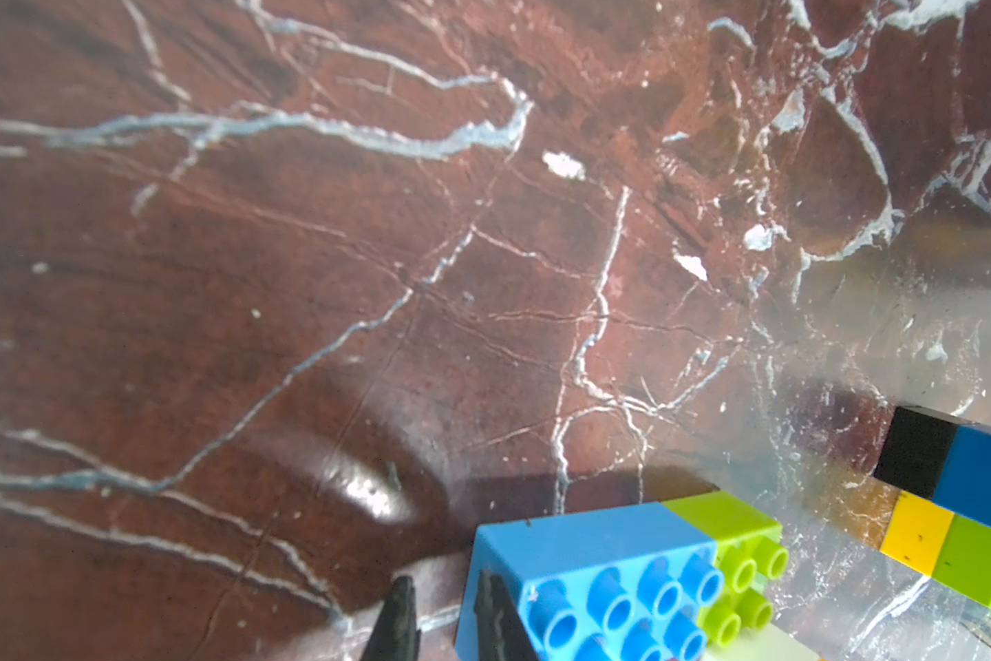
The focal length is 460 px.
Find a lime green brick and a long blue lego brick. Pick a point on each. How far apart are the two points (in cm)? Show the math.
Lime green brick: at (747, 533), depth ≈ 12.6 cm
Long blue lego brick: at (610, 576), depth ≈ 10.1 cm
Offset across the image ≈ 4.7 cm
Depth offset = 12.6 - 10.1 = 2.5 cm
Total distance = √(offset across the image² + depth offset²) = √(4.7² + 2.5²) = 5.3 cm
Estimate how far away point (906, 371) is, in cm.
19.8
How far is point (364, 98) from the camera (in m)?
0.076
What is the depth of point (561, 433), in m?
0.113
